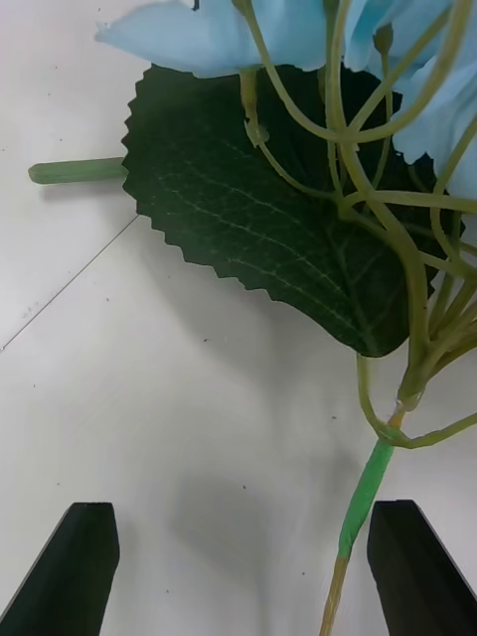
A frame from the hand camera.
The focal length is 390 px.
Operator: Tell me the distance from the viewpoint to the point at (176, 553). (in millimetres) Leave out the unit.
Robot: 120
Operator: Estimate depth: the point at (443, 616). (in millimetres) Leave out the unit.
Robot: 72
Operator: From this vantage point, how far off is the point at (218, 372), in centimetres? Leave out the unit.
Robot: 11.5
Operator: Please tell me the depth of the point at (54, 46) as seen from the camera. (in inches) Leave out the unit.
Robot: 4.7
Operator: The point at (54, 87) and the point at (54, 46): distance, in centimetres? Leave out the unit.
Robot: 1.3
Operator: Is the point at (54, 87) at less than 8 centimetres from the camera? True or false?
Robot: False.
